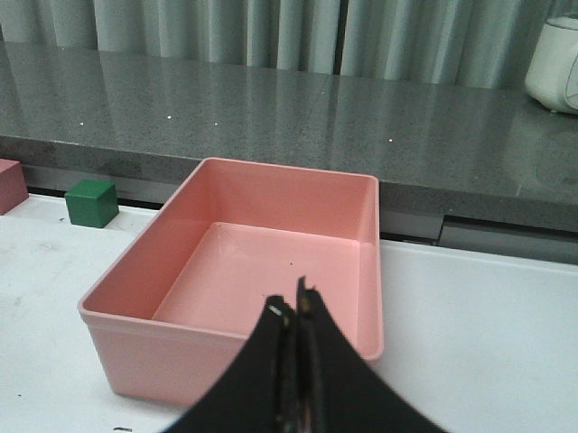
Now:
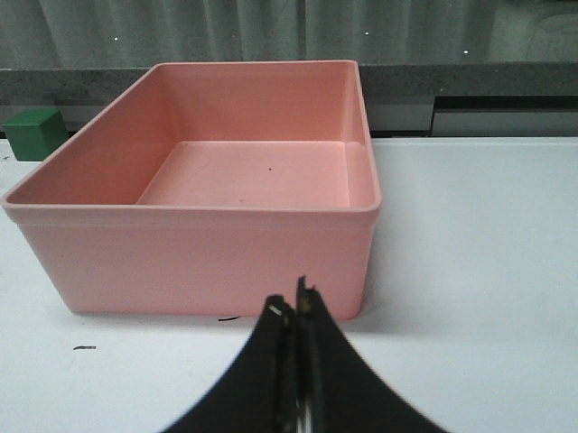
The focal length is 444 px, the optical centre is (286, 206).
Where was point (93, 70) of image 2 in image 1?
[149, 154]
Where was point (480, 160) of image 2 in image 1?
[479, 278]
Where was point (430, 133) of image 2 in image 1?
[437, 241]
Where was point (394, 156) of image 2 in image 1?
[402, 263]
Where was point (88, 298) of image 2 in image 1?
[130, 385]
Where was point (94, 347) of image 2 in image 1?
[130, 430]
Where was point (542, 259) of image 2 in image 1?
[519, 394]
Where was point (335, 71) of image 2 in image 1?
[358, 184]
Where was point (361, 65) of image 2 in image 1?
[381, 181]
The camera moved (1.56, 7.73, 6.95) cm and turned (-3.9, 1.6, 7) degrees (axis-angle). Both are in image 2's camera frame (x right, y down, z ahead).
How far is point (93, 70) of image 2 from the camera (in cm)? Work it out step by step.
Same point in image 1: (149, 154)
Lens distortion: small
With the camera's turn undone = (149, 154) rotated by (3.9, -1.6, -7) degrees = (127, 141)
Shift in y = 141 − 70 = 71 px
Pixels from centre = 141 − 206 = -65 px
Depth = (focal length × move down − pixels from centre × move ahead) ÷ shift = (444 × 7.73 − (-65) × 6.95) ÷ 71 = (3432.12 − (-451.75)) ÷ 71 = 3883.87 ÷ 71 = 54.7 cm
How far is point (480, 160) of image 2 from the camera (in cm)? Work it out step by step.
Same point in image 1: (479, 278)
Lens distortion: small
With the camera's turn undone = (479, 278) rotated by (3.9, -1.6, -7) degrees = (469, 224)
Shift in y = 224 − 160 = 64 px
Pixels from centre = 224 − 206 = 18 px
Depth = (focal length × move down − pixels from centre × move ahead) ÷ shift = (444 × 7.73 − 18 × 6.95) ÷ 64 = (3432.12 − 125.1) ÷ 64 = 3307.02 ÷ 64 = 51.7 cm
